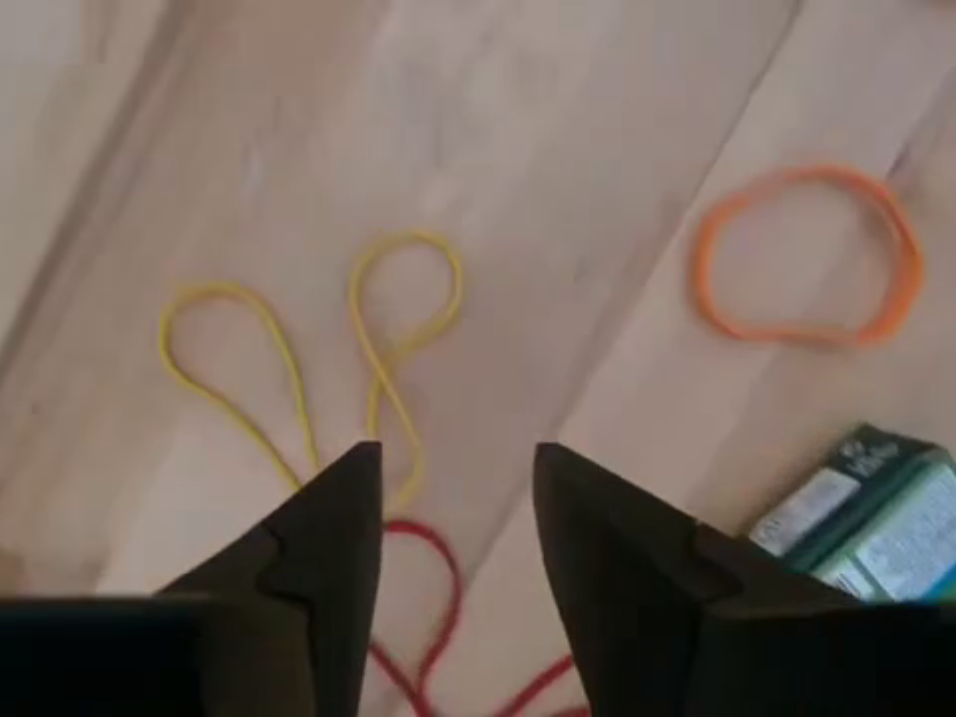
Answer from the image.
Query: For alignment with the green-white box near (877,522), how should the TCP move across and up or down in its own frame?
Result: 11.1 cm right / 3.9 cm down
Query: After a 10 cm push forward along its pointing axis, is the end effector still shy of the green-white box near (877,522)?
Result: no
